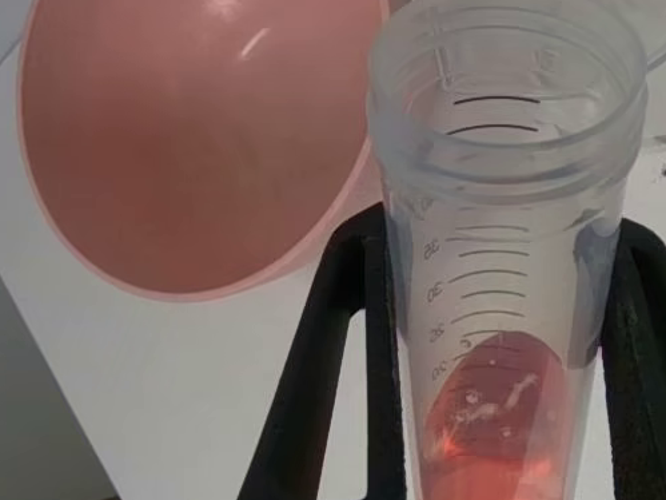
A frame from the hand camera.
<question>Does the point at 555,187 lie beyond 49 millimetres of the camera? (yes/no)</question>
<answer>yes</answer>
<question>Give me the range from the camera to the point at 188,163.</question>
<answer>354 millimetres</answer>
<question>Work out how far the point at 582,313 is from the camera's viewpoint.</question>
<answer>109 millimetres</answer>
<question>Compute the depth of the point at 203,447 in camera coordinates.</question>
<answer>374 millimetres</answer>
